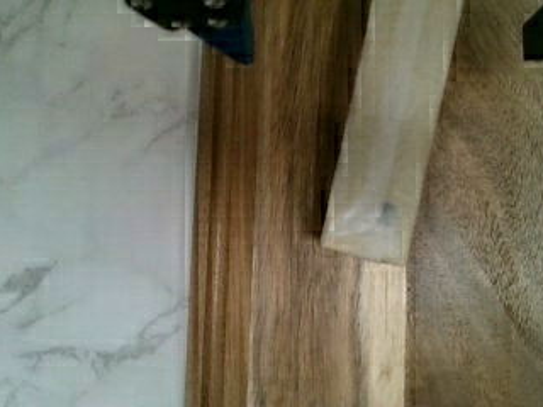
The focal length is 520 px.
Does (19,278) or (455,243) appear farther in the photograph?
(19,278)

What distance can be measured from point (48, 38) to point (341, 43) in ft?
0.47

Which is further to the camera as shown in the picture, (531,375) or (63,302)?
(63,302)

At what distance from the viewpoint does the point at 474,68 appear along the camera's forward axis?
0.689 feet

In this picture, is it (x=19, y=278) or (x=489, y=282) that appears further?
(x=19, y=278)

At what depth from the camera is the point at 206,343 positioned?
224 millimetres

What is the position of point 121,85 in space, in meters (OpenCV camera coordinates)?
(-0.071, -0.056, 0.249)

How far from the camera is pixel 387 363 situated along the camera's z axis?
21.3cm

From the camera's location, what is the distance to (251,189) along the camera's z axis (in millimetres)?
224

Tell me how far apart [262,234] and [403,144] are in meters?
0.07

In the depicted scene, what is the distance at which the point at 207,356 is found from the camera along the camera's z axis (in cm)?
22.4

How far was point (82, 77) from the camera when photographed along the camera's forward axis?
25.3 centimetres

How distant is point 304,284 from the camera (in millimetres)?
218

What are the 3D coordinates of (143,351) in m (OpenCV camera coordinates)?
(-0.059, 0.068, 0.243)

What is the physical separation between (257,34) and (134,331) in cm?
14.5

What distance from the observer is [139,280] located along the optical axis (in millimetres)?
244

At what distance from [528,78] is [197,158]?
5.54 inches

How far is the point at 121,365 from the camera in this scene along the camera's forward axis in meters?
0.24

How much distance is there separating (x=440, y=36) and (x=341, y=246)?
8.0cm

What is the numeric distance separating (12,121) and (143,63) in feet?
0.23

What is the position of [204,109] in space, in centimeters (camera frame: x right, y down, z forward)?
(-3.0, -4.2, 23.3)
